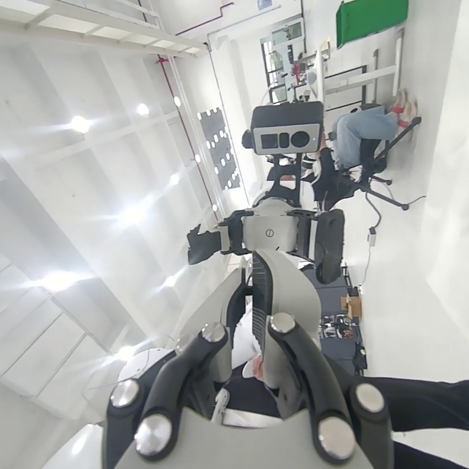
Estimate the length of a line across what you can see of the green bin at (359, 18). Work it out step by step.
True size ≈ 46.6 cm
Edges: (336, 23), (399, 23)
Size in pixels = 399 − 336 = 63 px
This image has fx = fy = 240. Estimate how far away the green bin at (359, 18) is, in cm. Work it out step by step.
Depth = focal length × true size ÷ size in pixels = 240 × 46.6 ÷ 63 = 177.5 cm
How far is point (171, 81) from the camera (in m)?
6.012
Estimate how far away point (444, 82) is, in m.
1.438
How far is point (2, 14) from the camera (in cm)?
292.8
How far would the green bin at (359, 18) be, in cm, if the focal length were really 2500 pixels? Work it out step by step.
Depth = focal length × true size ÷ size in pixels = 2500 × 46.6 ÷ 63 = 1849.2 cm
